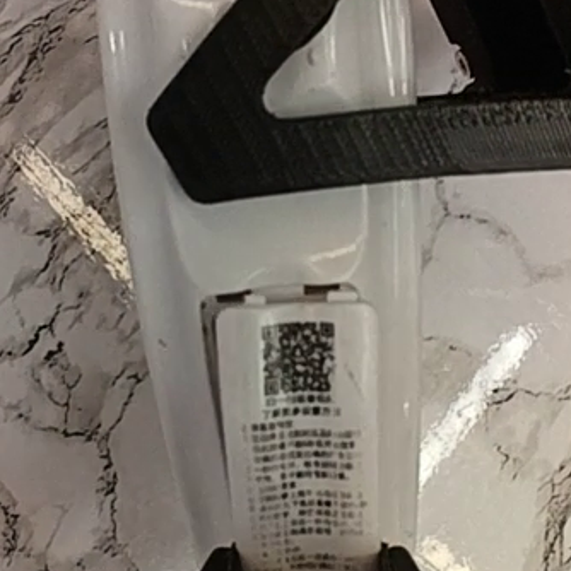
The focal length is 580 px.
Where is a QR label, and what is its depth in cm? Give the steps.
Location: (298, 450)
Edge pixels: (225, 468), (379, 449)
Size in the image = √((379 − 225)² + (468 − 449)²) = 155 px
Real size ≈ 2.4 cm
Depth = focal length × real size ÷ size in the image = 580 × 2.4 ÷ 155 = 9.0 cm
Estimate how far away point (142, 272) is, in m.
0.089
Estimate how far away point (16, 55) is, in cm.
15.6
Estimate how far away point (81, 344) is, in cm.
14.9
